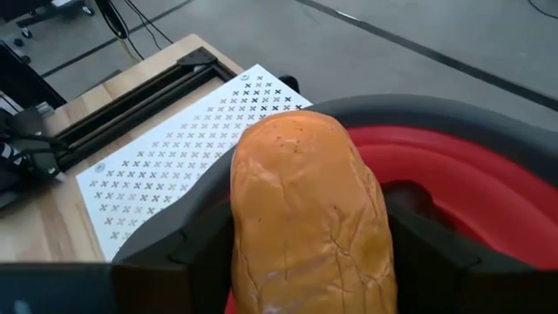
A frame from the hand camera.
How far would the fingers have to move in a straight line to touch the elongated orange fruit at pixel <304, 217>?
[A] 1.3 inches
[B] 4.3 inches
[C] 1.9 inches
[D] 2.9 inches
Answer:
A
